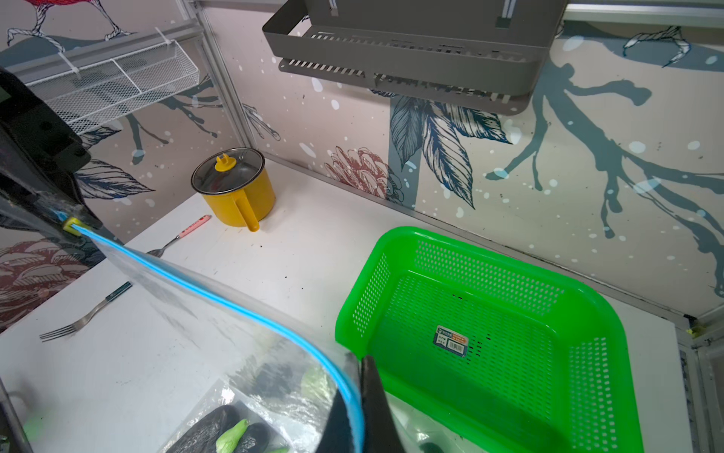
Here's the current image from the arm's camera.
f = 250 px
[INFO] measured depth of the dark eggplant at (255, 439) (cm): 35.7
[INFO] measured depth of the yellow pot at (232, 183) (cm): 57.8
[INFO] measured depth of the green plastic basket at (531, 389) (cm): 39.2
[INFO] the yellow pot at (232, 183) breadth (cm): 15.4
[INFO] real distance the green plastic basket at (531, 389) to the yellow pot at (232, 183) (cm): 67.1
